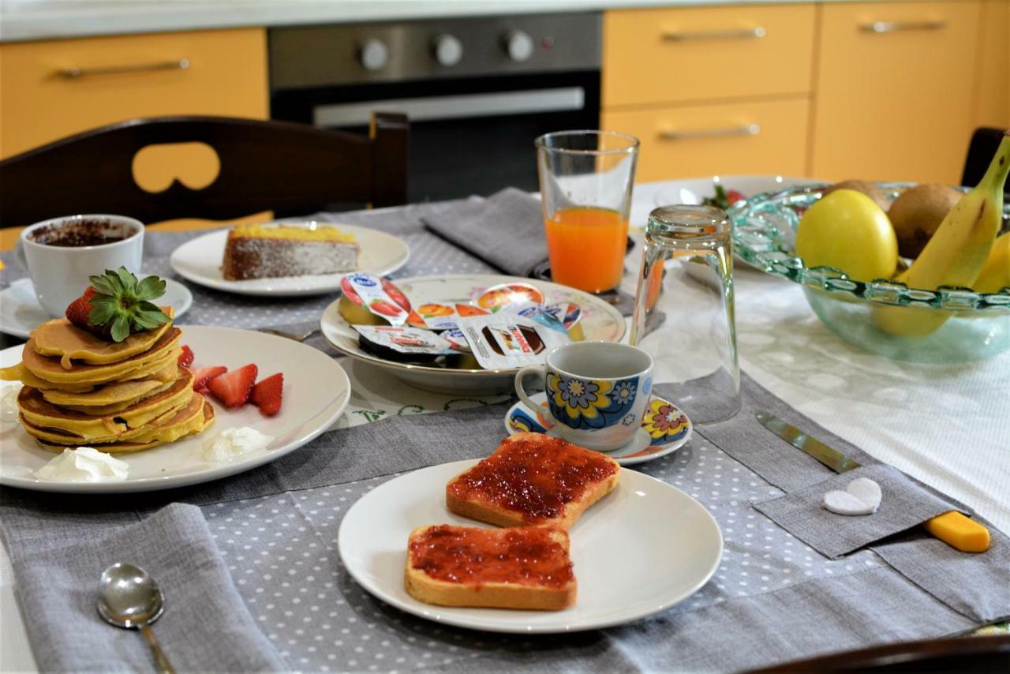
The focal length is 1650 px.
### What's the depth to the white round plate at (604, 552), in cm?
approximately 86.0 cm

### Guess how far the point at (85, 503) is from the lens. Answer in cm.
approximately 92.8 cm

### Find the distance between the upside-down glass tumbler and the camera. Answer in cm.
approximately 109.5 cm

